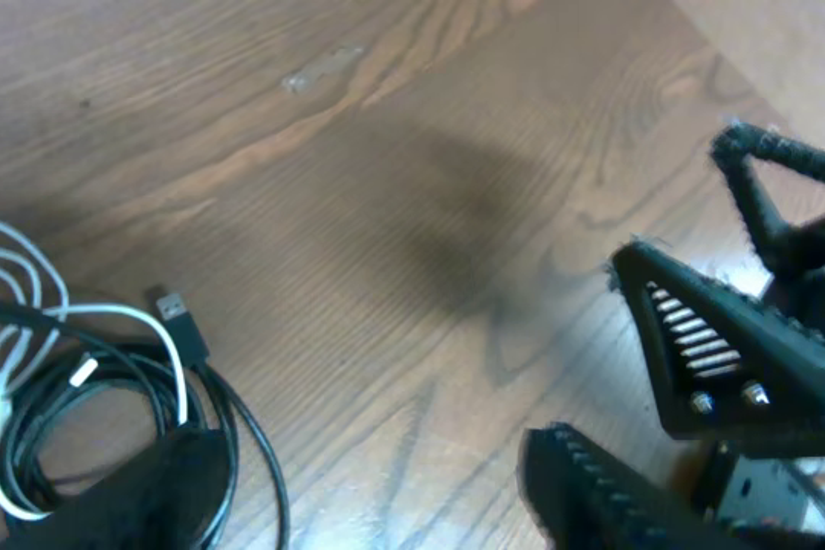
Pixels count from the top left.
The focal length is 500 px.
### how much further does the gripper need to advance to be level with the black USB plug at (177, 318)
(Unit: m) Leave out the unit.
0.155

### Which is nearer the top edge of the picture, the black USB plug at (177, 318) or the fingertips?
the black USB plug at (177, 318)

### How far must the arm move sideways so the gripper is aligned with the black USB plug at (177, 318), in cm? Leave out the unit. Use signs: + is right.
-10.5

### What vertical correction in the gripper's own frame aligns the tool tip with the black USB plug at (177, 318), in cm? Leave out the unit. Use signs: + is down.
6.4

